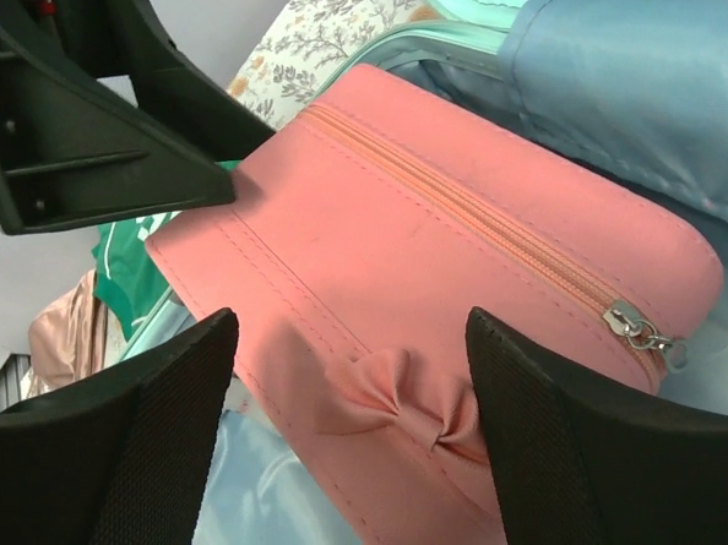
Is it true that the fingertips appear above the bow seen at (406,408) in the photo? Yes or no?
Yes
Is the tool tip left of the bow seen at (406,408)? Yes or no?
Yes
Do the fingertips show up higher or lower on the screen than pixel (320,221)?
Lower
